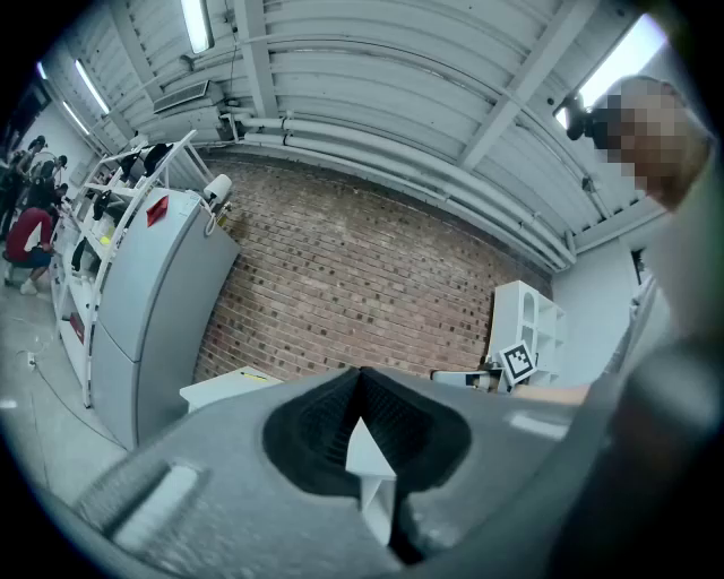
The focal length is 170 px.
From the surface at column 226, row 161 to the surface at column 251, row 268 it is 144 centimeters.
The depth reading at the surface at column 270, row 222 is 124 centimeters.
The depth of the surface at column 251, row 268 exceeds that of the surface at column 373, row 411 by 105 centimeters.
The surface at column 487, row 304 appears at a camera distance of 134 centimeters.
